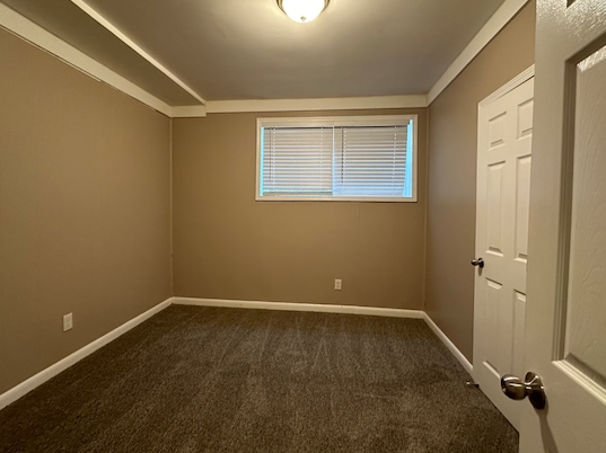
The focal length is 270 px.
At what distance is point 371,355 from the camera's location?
231 centimetres

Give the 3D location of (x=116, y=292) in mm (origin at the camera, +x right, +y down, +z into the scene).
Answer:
(-1747, 606, 2488)

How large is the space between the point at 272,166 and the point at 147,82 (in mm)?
1517

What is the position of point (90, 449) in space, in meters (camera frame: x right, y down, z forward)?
(-1.06, 1.10, 1.37)

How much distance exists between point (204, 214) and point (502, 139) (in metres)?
2.94

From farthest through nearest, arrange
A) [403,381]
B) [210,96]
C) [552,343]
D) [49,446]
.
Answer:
[210,96] > [403,381] > [49,446] > [552,343]

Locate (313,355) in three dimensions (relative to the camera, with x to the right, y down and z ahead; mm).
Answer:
(74, 1055, 2288)

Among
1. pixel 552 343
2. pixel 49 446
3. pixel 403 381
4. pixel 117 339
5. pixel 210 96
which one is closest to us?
pixel 552 343

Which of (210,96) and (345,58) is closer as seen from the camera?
(345,58)

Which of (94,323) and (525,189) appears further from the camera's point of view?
(94,323)

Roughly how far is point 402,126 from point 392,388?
8.46 ft

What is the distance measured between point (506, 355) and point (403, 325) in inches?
51.1

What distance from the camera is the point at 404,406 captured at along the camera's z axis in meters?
1.75

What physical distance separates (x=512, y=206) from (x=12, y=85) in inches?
122

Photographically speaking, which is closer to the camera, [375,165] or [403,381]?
[403,381]

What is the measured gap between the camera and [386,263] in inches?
123

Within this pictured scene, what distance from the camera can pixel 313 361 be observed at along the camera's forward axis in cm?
221

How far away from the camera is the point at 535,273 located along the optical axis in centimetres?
62

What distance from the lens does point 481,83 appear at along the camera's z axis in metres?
1.89

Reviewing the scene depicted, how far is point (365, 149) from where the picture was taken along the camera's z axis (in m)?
3.12

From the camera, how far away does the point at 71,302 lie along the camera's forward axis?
6.67ft

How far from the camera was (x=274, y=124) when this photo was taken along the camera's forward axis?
10.3 ft

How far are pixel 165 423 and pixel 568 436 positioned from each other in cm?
177
